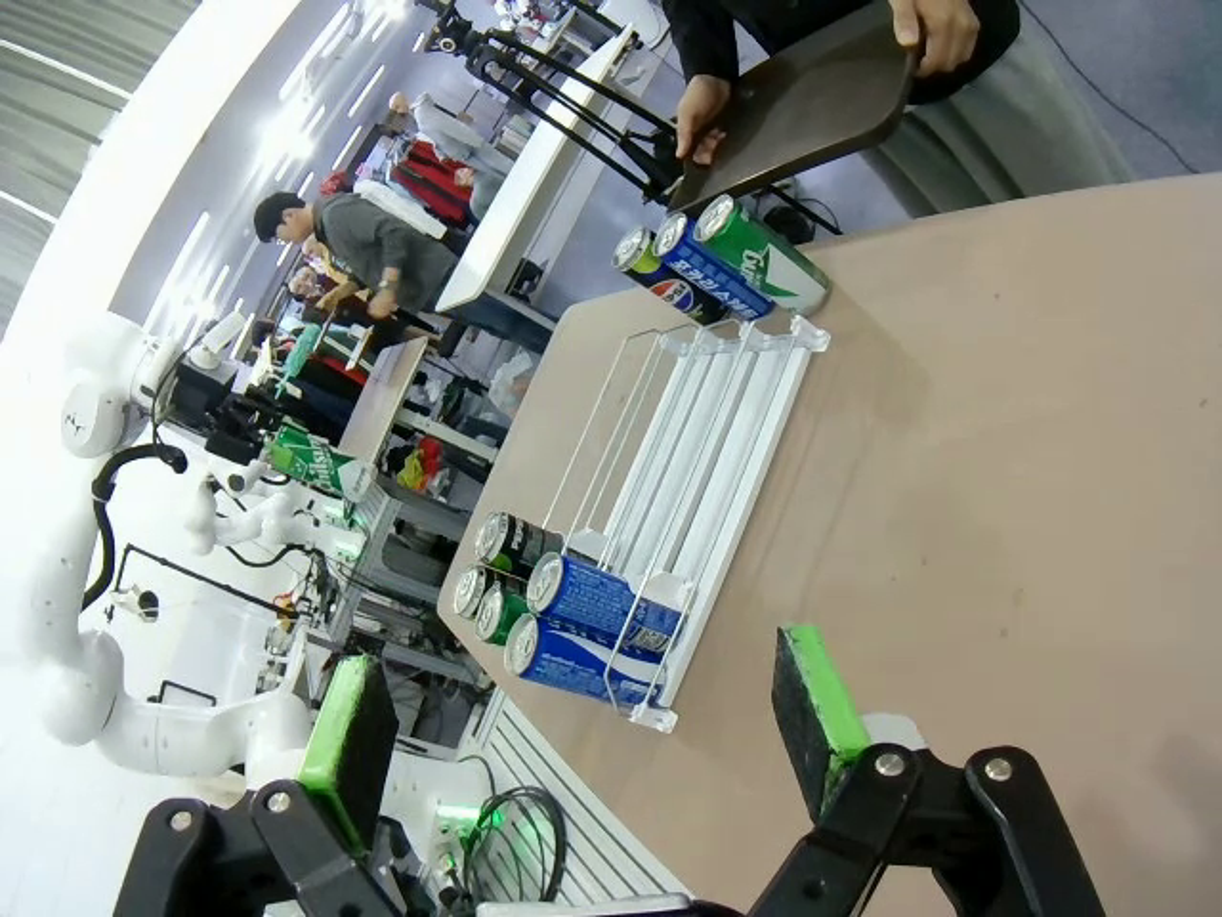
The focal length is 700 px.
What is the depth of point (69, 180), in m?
2.888
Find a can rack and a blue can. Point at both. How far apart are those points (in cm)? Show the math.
Can rack: at (680, 469), depth ≈ 70.0 cm
Blue can: at (680, 253), depth ≈ 64.1 cm
Gap across the image ≈ 20.6 cm
Depth gap = 70.0 − 64.1 = 5.9 cm
Straight-line distance = √(gap across the image² + depth gap²) = √(20.6² + 5.9²) = 21.4 cm
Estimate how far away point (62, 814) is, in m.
1.906
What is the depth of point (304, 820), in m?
0.085
